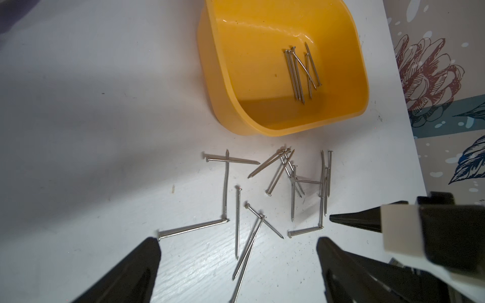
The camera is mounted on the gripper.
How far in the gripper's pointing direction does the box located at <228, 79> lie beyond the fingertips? 8.4 centimeters
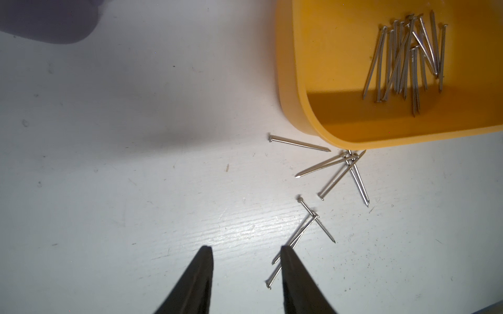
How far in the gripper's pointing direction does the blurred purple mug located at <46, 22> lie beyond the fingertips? 6.2 centimeters
